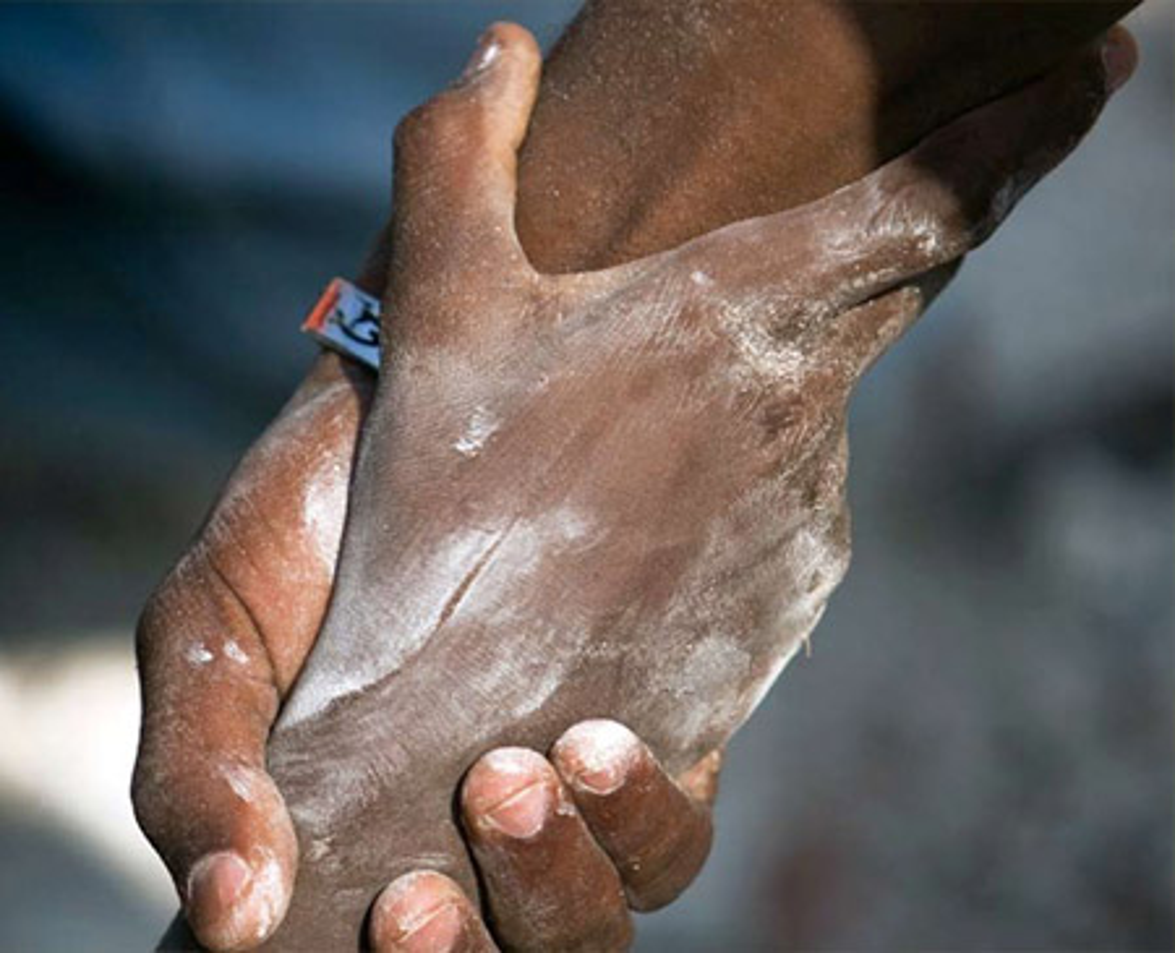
* **the point at (400, 580) / the white tag on wristband near (345, 322) distance (cm):** 6.4
* **viewer distance to the white tag on wristband (cm):** 46.8
* **the point at (829, 379) distance to camera (cm):** 41.6
* **measured depth of the point at (400, 580) (cm):** 41.9
* **the point at (463, 479) camera distance (cm):** 41.9
